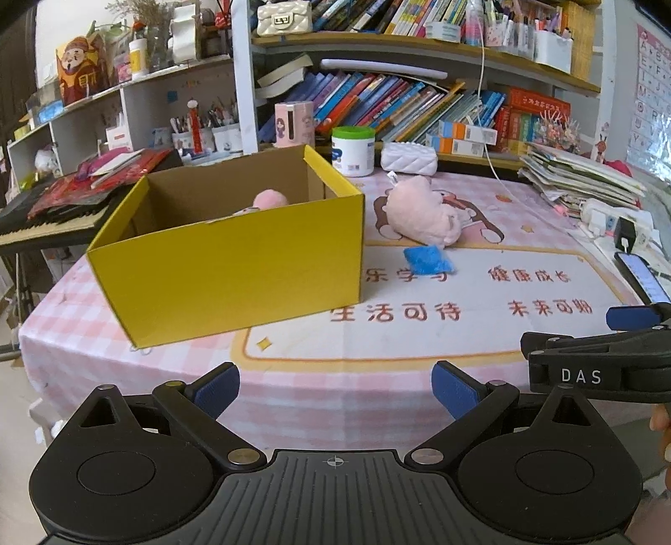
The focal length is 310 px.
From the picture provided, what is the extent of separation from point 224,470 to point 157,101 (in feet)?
3.820

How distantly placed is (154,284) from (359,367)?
19.1cm

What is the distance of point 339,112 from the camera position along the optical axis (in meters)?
0.713

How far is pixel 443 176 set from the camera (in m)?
0.666

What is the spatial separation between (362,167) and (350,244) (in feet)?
1.370

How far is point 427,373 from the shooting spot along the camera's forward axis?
0.256 metres

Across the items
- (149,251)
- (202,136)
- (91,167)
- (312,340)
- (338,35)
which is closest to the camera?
(149,251)

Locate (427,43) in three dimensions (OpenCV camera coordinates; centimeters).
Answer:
(20.6, -56.0, 53.1)

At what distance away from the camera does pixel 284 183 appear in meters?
0.432

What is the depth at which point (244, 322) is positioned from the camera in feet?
0.958

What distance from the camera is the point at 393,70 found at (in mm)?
623

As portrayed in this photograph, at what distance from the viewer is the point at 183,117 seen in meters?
0.833

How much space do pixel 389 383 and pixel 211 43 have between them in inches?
35.05

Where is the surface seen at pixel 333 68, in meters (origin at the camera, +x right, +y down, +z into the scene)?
(-0.010, -0.537, 0.624)

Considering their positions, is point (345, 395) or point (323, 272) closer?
point (345, 395)

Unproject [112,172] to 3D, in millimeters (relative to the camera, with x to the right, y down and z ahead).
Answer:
(-566, -292, 598)

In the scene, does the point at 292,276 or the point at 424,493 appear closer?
the point at 424,493

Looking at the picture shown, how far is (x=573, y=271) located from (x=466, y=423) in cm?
44.8

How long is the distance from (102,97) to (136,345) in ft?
3.114

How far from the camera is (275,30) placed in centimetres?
51.9

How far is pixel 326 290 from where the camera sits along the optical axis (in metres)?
0.300

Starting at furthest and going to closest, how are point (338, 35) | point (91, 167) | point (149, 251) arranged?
point (91, 167) > point (338, 35) > point (149, 251)

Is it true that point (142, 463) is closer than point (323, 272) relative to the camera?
Yes
